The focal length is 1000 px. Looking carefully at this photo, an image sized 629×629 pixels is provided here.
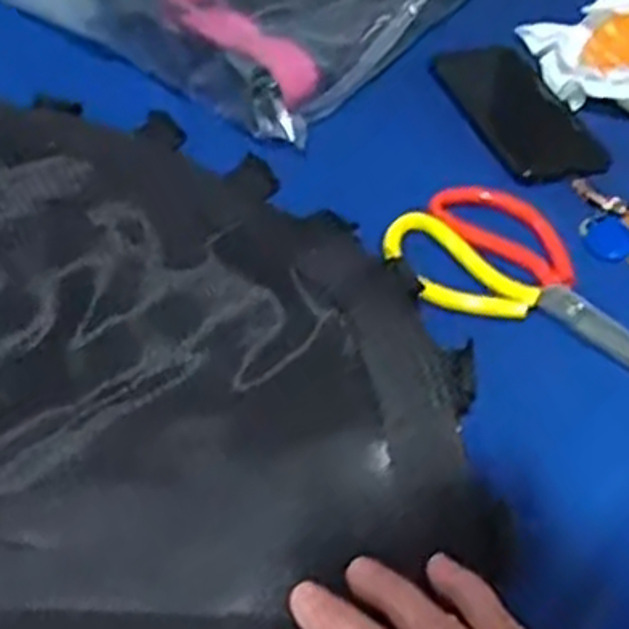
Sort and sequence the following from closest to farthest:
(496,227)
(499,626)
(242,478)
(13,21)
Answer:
(499,626) → (242,478) → (496,227) → (13,21)

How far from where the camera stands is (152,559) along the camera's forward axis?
0.474 metres

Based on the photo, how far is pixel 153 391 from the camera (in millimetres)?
536

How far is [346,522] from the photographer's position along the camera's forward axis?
475 millimetres

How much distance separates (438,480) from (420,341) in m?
0.076

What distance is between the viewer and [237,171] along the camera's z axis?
2.207 ft

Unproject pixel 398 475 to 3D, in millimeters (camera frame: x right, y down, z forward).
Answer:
(40, 77, 482)

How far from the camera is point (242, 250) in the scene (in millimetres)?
610

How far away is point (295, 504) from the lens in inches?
19.03

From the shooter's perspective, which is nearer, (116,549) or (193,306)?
(116,549)

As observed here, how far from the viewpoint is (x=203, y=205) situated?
649mm

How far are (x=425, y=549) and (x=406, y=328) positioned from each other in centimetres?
11.7

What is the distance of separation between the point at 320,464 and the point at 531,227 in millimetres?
241

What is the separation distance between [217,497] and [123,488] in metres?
0.046

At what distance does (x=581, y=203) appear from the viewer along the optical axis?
2.159ft

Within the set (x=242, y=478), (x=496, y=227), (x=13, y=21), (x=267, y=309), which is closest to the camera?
(x=242, y=478)

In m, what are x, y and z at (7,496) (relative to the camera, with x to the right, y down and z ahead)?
(-0.142, 0.085, 0.491)

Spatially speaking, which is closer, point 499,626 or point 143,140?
point 499,626

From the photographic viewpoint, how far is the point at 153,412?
1.730 ft

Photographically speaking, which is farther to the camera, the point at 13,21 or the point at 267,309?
the point at 13,21

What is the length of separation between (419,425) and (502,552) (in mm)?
75

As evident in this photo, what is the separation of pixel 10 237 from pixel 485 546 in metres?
0.338

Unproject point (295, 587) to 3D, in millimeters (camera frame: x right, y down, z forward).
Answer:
(-8, 123, 460)
